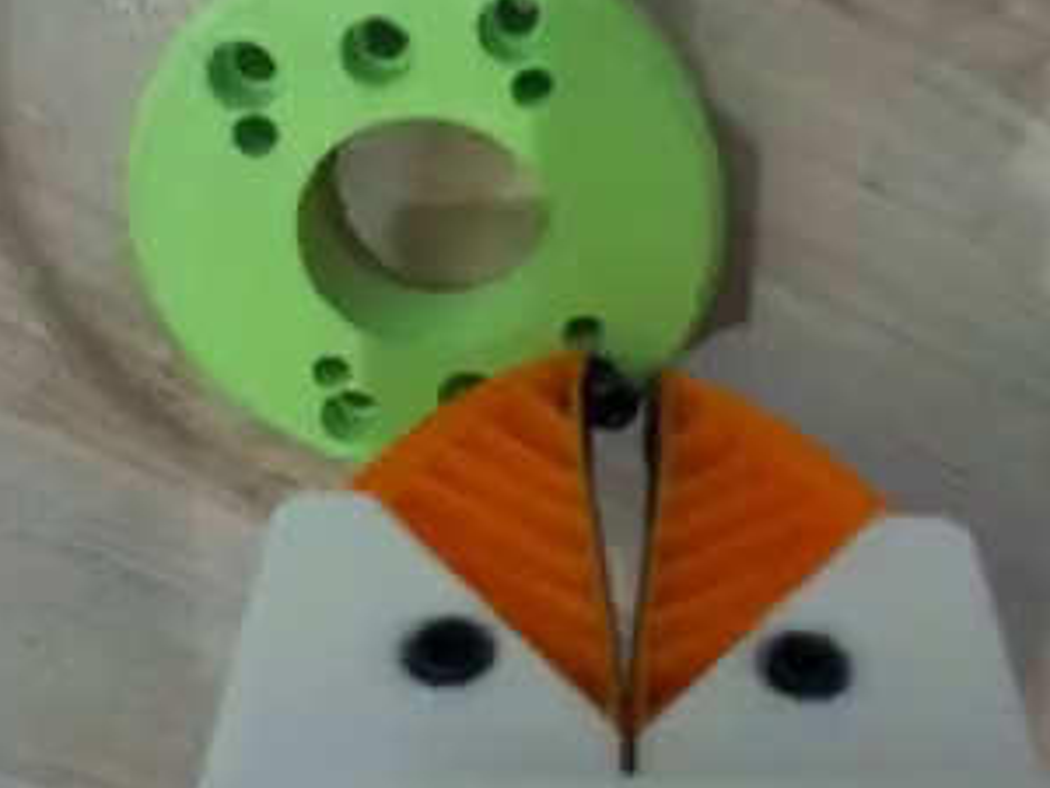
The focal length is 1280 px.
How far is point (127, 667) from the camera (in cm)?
25.7
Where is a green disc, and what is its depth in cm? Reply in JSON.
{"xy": [425, 15], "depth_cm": 17.2}
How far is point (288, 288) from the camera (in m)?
0.19
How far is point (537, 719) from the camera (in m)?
0.13
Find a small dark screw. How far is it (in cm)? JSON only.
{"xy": [806, 663], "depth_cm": 13.4}
